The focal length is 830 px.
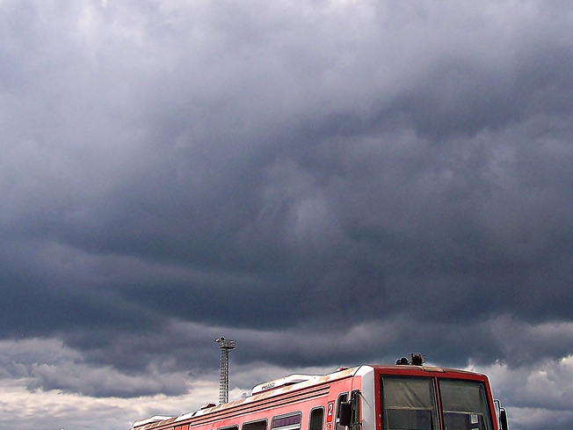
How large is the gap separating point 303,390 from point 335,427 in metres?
1.82

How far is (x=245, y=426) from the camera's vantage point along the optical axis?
19.5 m

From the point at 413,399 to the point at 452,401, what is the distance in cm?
83

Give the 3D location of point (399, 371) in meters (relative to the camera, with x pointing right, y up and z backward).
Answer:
(2.13, -2.97, -15.52)

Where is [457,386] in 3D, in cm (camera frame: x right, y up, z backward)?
(330, -332, -1584)

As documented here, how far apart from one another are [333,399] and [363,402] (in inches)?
39.8

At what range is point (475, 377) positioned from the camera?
639 inches

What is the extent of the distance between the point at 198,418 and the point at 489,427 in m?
9.33

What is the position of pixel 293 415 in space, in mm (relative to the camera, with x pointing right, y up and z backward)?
(140, -4252, -17396)

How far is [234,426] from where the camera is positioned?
2010 centimetres

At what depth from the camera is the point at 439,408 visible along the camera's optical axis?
15.5 meters

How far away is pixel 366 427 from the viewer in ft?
48.7

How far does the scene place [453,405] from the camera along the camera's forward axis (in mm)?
15650

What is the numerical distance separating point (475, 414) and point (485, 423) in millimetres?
270

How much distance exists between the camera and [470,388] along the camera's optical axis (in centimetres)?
1601

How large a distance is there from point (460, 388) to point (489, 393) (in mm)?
762

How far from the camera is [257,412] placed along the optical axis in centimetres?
1914

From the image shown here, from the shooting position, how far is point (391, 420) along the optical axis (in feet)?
49.5
